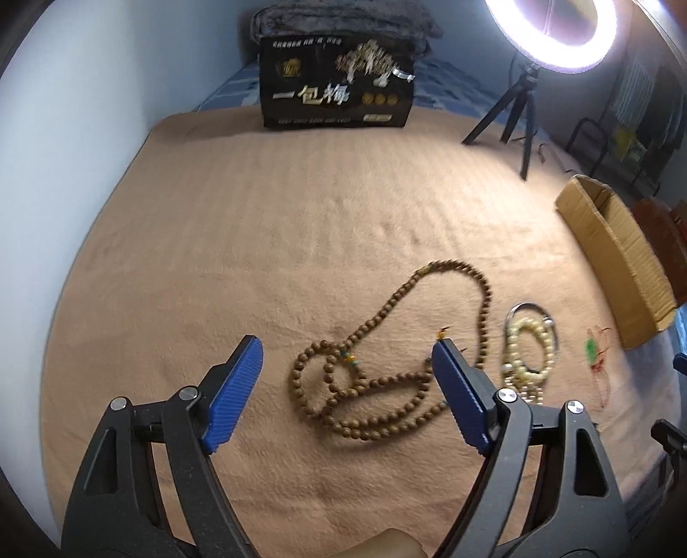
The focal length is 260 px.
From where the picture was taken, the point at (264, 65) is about 274 mm away.
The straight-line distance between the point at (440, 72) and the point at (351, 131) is 883 mm.
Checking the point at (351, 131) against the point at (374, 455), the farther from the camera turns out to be the point at (351, 131).
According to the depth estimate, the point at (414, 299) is 207 mm from the camera.
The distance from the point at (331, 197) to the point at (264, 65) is 233 mm.
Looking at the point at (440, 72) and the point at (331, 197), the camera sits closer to the point at (331, 197).
